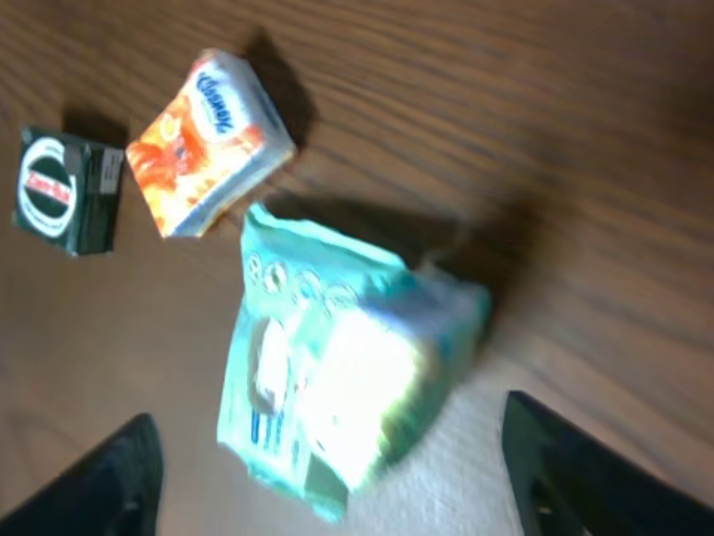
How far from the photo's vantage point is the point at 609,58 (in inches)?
6.36

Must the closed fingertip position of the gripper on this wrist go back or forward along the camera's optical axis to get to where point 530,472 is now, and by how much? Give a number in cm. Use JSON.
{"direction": "back", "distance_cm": 2.0}

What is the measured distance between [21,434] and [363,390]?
0.354m

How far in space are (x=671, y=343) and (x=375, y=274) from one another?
97mm

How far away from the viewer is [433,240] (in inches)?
7.59

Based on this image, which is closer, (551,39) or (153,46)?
(551,39)

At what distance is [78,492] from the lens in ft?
0.194

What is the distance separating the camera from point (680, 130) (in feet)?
0.512

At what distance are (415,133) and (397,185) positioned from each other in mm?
21

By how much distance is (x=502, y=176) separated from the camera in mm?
179

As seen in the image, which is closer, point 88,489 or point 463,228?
point 88,489

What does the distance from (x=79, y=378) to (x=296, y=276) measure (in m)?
0.213

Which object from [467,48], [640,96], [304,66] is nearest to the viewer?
[640,96]

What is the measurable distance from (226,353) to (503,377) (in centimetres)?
13.6

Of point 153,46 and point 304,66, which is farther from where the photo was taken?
point 153,46

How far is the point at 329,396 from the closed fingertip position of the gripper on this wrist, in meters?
0.040

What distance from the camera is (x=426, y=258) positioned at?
0.195 metres

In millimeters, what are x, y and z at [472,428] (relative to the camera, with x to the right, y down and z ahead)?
(45, 63, 194)

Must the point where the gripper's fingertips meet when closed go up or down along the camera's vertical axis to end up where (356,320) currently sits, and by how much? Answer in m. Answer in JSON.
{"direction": "up", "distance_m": 0.020}

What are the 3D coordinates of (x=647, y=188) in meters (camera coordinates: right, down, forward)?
(0.092, -0.025, 0.161)

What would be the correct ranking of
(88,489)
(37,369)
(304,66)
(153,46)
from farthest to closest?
(37,369) > (153,46) > (304,66) > (88,489)

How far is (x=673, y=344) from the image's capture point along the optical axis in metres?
0.163

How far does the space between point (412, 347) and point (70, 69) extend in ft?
0.921

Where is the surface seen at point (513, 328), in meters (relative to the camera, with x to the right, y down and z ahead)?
(0.057, 0.022, 0.183)

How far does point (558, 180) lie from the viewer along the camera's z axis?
0.563 feet

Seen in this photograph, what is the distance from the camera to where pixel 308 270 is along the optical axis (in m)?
0.186

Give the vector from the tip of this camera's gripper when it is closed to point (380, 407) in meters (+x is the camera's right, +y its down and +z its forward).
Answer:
(0.014, 0.001, 0.031)
